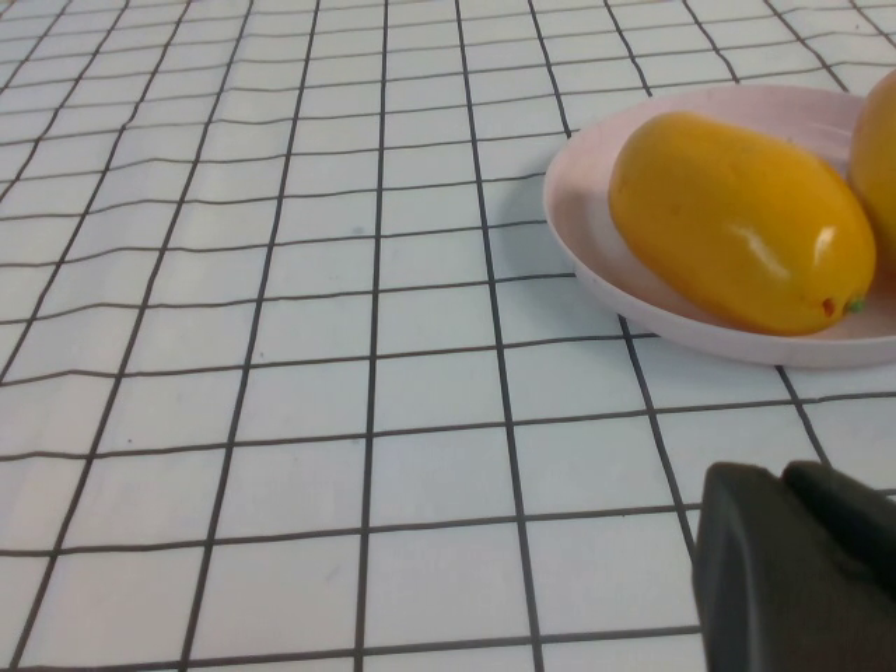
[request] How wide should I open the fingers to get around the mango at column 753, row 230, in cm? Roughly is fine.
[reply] 7 cm
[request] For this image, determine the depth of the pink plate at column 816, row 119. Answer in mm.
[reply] 399 mm
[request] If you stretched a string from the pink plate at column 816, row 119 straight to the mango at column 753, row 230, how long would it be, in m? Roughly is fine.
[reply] 0.15 m
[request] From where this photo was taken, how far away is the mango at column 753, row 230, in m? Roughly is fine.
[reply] 0.28 m
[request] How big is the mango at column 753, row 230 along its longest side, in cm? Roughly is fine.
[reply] 11 cm
